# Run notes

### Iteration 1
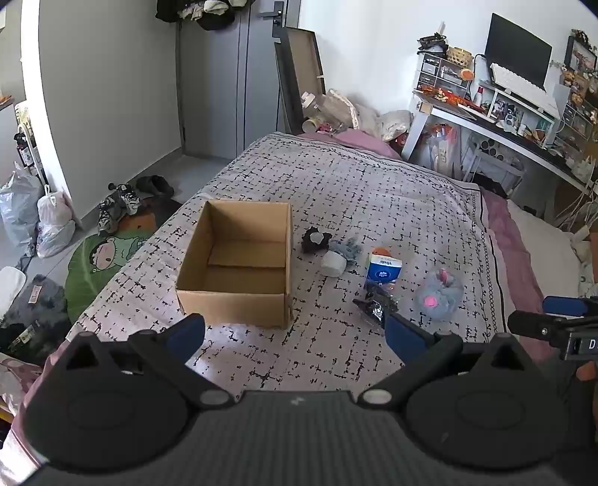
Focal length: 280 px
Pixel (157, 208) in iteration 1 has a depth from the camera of 125.8 cm.
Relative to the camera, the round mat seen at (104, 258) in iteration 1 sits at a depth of 103.2 cm.

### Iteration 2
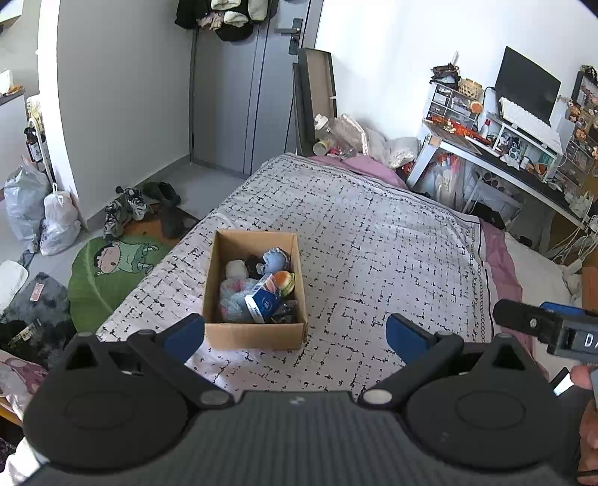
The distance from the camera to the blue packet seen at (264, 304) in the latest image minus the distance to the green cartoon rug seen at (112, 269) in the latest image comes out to -60.9 cm.
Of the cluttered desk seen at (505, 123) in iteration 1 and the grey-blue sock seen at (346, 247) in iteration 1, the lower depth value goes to the grey-blue sock.
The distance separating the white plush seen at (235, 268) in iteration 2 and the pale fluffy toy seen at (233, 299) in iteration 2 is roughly 9.9 cm.
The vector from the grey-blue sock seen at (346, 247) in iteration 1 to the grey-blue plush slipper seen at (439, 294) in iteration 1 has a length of 19.2 cm.
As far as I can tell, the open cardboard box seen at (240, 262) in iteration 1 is 49.1 cm from the camera.
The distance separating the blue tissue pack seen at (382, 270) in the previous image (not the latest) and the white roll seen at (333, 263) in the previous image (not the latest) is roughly 9.0 cm.
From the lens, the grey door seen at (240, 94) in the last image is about 141.9 cm away.
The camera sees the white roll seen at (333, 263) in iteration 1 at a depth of 47.2 cm.
